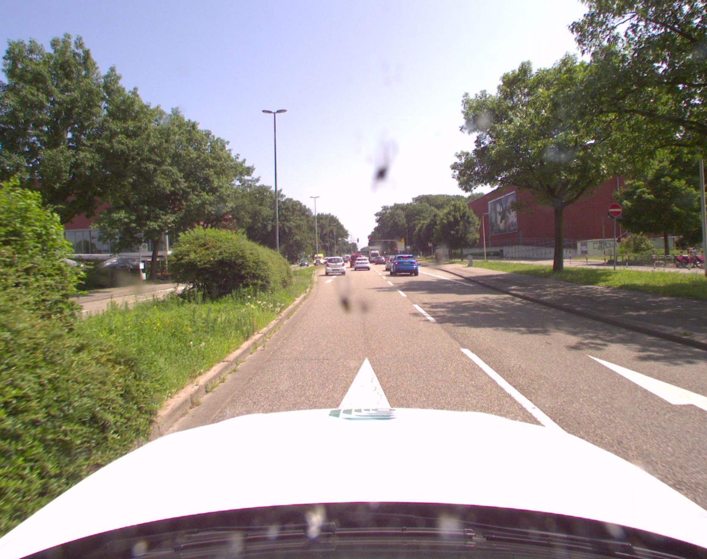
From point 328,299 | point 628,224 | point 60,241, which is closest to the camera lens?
point 60,241

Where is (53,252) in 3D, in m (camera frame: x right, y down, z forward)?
(-2.76, -0.25, 3.80)

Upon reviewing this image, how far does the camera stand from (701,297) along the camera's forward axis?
10.1m

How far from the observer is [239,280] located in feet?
36.1

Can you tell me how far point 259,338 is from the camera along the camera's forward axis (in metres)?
7.28

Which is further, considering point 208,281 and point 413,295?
point 413,295

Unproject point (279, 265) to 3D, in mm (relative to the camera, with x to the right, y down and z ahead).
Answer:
(-2598, -521, 14504)

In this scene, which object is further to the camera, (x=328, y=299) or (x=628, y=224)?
(x=628, y=224)

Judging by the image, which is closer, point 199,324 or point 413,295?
point 199,324

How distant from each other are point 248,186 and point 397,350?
42871 mm

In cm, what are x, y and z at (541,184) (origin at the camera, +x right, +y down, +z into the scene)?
(899, -446, 1922)

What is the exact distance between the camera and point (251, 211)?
144ft

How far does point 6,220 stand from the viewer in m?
3.47

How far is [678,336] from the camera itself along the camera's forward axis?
6841 millimetres

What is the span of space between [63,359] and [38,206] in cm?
164

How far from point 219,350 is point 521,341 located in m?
4.93

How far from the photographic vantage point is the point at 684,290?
11.0m

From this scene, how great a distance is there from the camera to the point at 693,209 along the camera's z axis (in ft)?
89.8

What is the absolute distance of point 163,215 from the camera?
3218 cm

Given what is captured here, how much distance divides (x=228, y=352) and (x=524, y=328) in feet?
18.7

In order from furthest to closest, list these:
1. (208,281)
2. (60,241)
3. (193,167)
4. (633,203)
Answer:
(193,167), (633,203), (208,281), (60,241)

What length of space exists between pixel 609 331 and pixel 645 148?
29.0ft

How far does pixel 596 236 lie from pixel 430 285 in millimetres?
31571
